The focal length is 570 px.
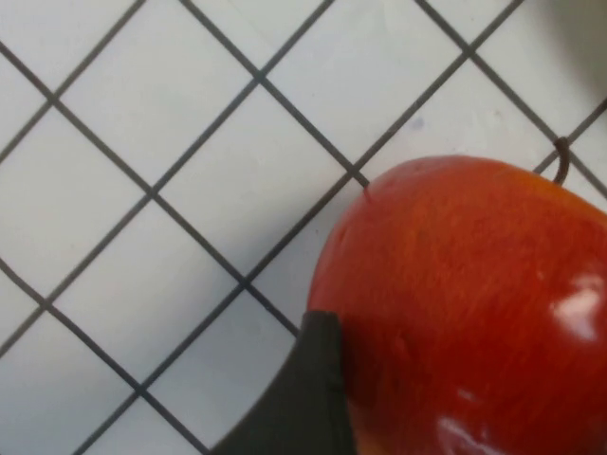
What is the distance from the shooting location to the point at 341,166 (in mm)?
171

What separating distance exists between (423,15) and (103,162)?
10.4cm

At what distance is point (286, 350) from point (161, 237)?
52 mm

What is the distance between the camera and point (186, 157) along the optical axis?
6.77 inches

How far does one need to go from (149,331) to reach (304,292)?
5.0 centimetres

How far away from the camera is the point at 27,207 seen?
6.98 inches

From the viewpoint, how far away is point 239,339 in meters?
0.178

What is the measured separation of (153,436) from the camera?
0.600 ft

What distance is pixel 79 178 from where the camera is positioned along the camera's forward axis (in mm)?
175

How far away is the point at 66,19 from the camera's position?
0.169m

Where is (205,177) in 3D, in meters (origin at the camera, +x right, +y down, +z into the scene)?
(-0.028, -0.017, 0.173)

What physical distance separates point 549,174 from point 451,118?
3.3 centimetres

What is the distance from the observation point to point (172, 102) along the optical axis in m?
0.170

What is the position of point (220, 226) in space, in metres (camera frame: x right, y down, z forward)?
(-0.024, -0.003, 0.175)

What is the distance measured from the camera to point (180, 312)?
0.178m

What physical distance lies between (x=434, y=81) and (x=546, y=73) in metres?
0.032

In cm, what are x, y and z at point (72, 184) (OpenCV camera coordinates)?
(-6.9, -1.6, 17.5)

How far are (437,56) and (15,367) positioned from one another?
16.1cm
